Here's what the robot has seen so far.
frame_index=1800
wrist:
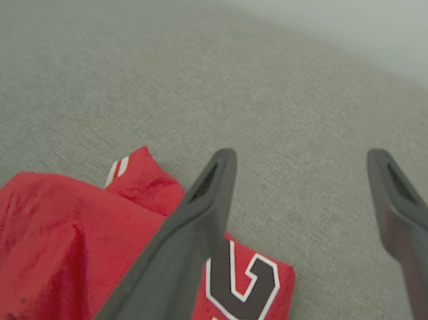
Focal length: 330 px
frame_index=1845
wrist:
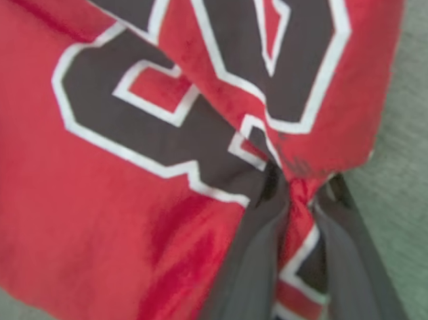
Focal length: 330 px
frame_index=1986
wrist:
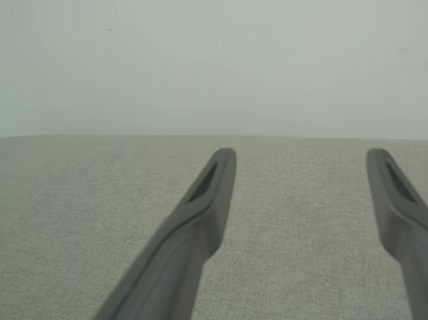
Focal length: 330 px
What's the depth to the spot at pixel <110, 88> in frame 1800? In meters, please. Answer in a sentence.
It's about 0.392 metres away.
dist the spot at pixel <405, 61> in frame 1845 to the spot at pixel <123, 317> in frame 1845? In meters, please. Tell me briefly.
Straight line: 0.134 metres.
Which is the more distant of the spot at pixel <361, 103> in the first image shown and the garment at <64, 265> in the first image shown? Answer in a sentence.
The spot at pixel <361, 103> in the first image shown is the farther one.
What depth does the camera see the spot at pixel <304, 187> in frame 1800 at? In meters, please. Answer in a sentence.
It's about 0.288 metres away.
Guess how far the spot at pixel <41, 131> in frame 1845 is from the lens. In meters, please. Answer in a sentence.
The depth is 0.146 metres.
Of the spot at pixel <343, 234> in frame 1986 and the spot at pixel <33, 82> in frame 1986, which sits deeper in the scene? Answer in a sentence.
The spot at pixel <33, 82> in frame 1986 lies farther out.
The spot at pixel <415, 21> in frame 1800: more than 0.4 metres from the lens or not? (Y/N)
Y
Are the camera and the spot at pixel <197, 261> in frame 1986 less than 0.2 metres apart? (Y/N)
Y
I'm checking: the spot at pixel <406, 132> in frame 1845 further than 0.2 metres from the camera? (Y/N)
N
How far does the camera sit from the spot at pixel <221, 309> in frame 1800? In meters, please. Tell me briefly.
Depth: 0.204 metres.
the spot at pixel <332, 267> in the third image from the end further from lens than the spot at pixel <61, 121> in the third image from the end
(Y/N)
N
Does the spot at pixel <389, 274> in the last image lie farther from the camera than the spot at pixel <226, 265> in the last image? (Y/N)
N
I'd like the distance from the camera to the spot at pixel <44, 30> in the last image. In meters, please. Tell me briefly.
0.825 metres.
